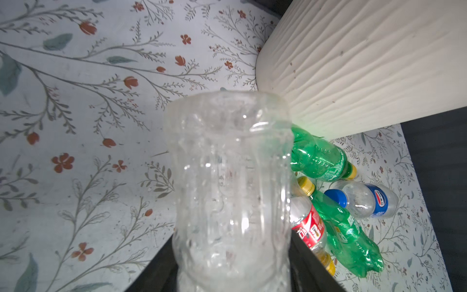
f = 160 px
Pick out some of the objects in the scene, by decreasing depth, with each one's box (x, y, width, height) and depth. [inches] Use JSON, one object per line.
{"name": "green plastic bottle", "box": [291, 124, 66, 58], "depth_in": 9.3}
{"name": "green plastic bottle", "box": [298, 176, 86, 102], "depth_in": 8.8}
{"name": "bottle with red label", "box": [290, 173, 45, 102], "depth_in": 7.6}
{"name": "white ribbed bin", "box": [256, 0, 211, 138], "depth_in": 6.9}

